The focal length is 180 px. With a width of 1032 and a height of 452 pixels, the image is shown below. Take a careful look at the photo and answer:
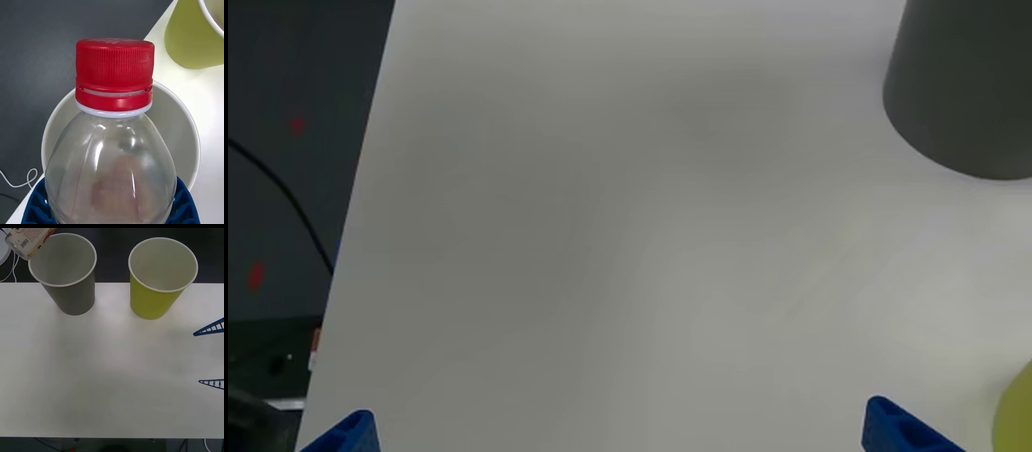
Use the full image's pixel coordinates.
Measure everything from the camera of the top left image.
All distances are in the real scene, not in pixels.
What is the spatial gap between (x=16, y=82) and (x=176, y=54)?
3.693ft

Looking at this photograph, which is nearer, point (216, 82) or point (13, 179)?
point (216, 82)

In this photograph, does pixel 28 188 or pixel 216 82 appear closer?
pixel 216 82

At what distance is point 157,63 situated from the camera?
463 millimetres

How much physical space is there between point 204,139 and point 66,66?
39.46 inches

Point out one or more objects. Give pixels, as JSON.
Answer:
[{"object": "plastic bottle", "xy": [112, 156]}, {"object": "red cap", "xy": [115, 74]}]

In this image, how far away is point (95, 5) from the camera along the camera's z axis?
3.994 feet

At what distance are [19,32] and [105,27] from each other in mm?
589

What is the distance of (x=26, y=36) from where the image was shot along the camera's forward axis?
4.046 ft

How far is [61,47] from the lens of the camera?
1.226 m

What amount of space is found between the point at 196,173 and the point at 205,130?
26.7 centimetres

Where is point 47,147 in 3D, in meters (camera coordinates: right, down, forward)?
(-0.085, 0.047, 0.242)

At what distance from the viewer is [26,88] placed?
121.6 cm

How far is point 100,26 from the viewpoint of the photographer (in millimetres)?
1210

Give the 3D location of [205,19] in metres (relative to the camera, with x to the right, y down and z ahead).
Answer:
(0.126, -0.124, 0.244)

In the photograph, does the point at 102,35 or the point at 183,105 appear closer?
the point at 183,105

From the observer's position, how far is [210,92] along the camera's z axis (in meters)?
0.468

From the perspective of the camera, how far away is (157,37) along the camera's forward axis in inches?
18.08
